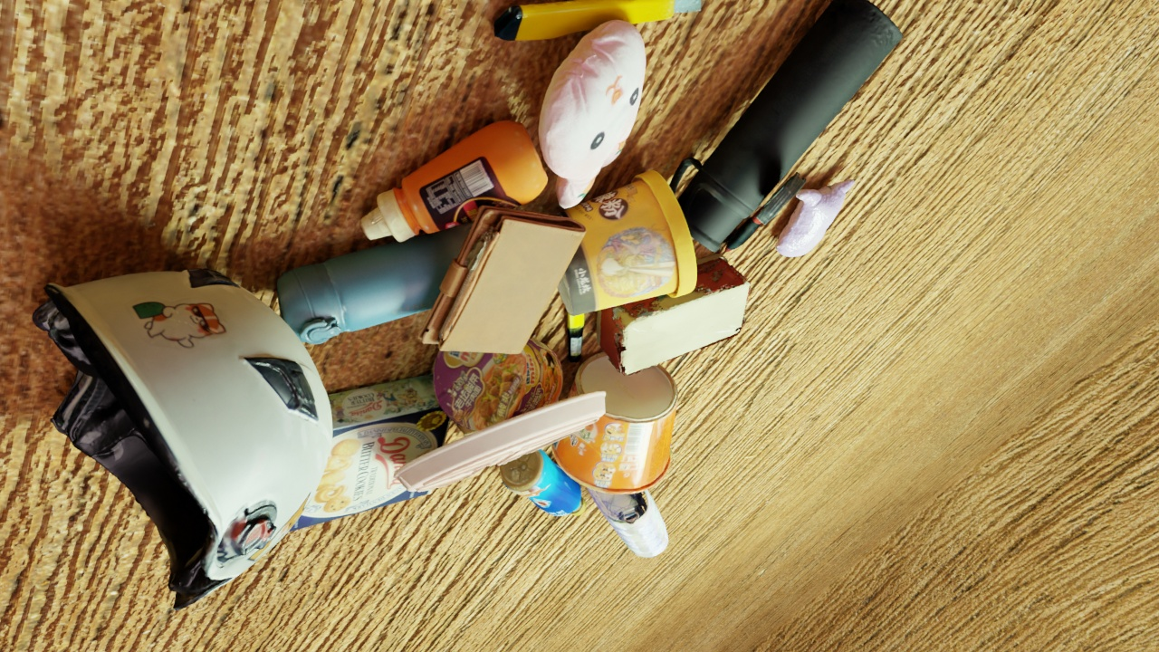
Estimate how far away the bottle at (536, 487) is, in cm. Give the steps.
Opposite edges: (516, 459), (573, 513)
Physical size across the view ≈ 10.8 cm
Apparent size = √((573 - 516)² + (513 - 459)²) = 79 px
Focal length ≈ 830 px
Distance from the camera = focal length × physical size / apparent size = 830 × 10.8 / 79 = 113.5 cm
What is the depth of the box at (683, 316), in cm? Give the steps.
Opposite edges: (605, 353), (748, 283)
Physical size across the view ≈ 17.7 cm
Apparent size = √((748 - 605)² + (353 - 283)²) = 159 px
Distance from the camera = focal length × physical size / apparent size = 830 × 17.7 / 159 = 92.4 cm
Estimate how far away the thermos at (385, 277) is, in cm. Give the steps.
Opposite edges: (277, 296), (463, 245)
Physical size across the view ≈ 16.1 cm
Apparent size = √((463 - 277)² + (296 - 245)²) = 193 px
Distance from the camera = focal length × physical size / apparent size = 830 × 16.1 / 193 = 69.2 cm
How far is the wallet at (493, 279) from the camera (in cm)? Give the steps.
Opposite edges: (536, 212), (469, 352)
Physical size across the view ≈ 12.7 cm
Apparent size = √((536 - 469)² + (352 - 212)²) = 155 px
Distance from the camera = focal length × physical size / apparent size = 830 × 12.7 / 155 = 68.0 cm
